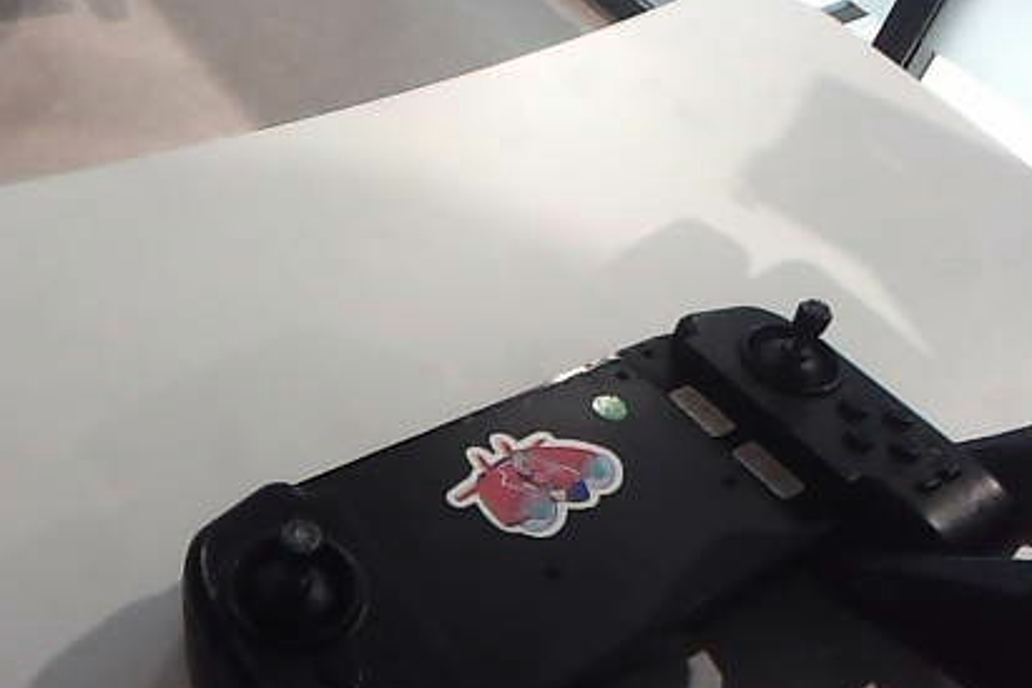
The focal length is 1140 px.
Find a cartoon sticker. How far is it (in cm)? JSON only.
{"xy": [526, 480], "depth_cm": 30.6}
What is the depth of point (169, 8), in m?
1.72
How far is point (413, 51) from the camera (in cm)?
175.9
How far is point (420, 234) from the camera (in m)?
0.41
